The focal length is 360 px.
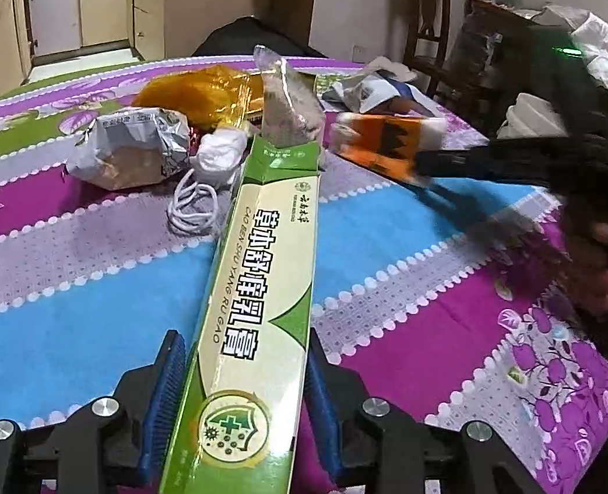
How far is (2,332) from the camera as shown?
0.116m

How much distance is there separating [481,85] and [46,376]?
1.663 meters

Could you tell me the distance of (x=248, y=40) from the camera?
125.5 centimetres

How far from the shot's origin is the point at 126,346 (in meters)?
0.131

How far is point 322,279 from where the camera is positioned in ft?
0.594

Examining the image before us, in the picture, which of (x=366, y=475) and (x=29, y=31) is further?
(x=29, y=31)

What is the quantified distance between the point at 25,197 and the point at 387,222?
23.9 cm

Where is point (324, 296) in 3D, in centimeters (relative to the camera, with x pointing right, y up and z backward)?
(1.0, -2.4, -17.3)

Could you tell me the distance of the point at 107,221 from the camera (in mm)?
180

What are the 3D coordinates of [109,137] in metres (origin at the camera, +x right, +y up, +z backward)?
(-0.108, 0.064, -0.175)

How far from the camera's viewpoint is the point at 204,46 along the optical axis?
4.149 feet

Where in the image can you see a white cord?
(193, 212)

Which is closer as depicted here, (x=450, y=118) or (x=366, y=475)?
(x=366, y=475)

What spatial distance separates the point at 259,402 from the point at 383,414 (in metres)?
0.033

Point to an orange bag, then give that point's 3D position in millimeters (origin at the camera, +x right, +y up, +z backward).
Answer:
(201, 95), at (-71, 112, -238)

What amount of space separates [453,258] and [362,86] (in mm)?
168

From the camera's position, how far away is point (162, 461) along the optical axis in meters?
0.071

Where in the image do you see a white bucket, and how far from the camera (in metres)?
(528, 118), 0.361 metres

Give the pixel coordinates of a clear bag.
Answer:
(289, 107)

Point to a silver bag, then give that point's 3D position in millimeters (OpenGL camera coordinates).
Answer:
(132, 147), at (-97, 58, -182)

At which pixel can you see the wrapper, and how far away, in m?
(388,142), 0.271 m

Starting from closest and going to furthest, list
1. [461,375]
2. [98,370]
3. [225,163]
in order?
[98,370], [461,375], [225,163]

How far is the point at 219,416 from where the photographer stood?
8.4 centimetres
